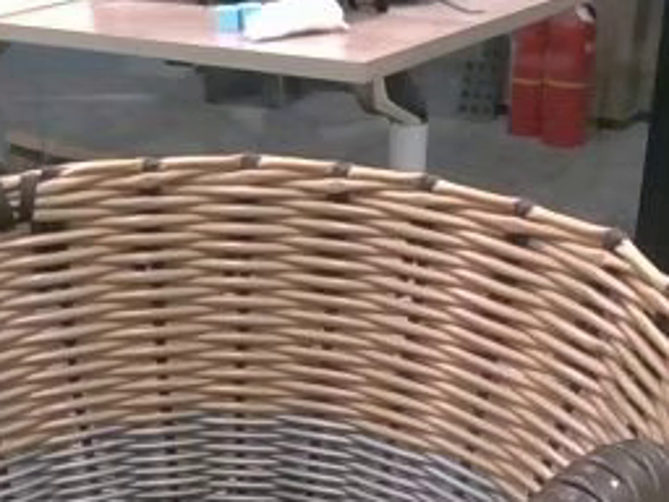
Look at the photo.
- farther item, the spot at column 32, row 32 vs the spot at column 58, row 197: spot at column 32, row 32
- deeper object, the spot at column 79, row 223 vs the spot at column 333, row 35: spot at column 333, row 35
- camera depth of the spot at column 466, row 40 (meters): 1.41
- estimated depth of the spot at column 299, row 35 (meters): 1.39
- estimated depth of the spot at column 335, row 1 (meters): 1.40
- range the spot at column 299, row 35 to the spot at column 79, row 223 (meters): 1.01
